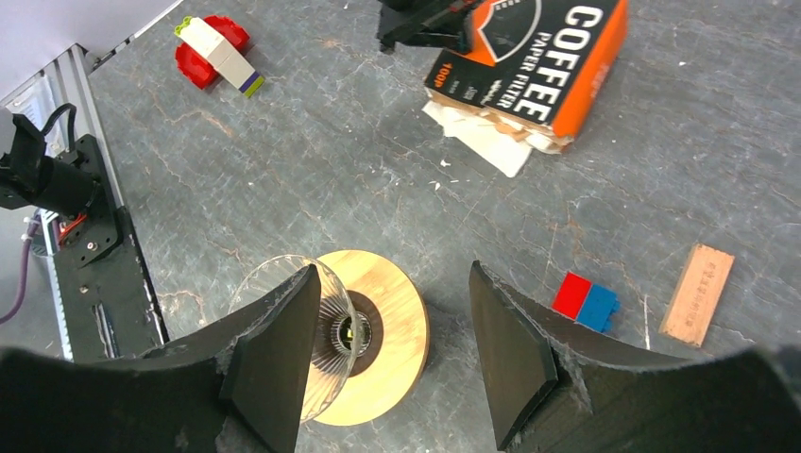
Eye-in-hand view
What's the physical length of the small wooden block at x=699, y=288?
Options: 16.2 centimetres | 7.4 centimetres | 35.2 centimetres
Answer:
7.4 centimetres
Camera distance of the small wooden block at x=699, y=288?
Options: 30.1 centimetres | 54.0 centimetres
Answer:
30.1 centimetres
